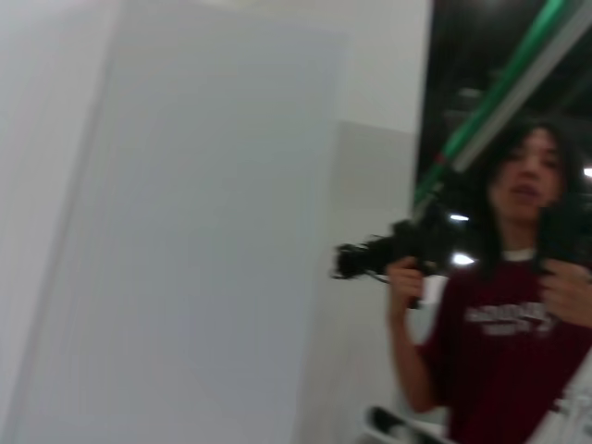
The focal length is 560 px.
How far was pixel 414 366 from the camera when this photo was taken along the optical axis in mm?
1174

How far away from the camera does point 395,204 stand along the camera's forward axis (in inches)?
82.10

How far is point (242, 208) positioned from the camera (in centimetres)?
89.6

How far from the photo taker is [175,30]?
0.955 m

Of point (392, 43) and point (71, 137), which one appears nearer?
point (71, 137)

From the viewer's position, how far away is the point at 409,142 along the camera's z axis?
2174 millimetres

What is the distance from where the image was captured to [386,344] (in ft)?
6.314

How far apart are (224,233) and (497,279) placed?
58.7cm

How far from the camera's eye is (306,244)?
89.8 cm

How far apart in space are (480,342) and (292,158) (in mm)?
526

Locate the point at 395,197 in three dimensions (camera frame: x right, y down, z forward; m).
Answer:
(0.392, -0.101, 2.096)

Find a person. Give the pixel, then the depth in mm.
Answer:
(513, 306), 1083 mm

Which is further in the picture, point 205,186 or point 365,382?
point 365,382

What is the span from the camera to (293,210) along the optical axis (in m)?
0.909

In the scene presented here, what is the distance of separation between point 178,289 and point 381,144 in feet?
4.795

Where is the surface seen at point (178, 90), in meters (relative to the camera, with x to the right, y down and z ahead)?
(-0.184, -0.221, 0.929)

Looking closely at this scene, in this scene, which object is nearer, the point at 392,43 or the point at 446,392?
the point at 446,392

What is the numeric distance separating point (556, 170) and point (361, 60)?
50.53 inches
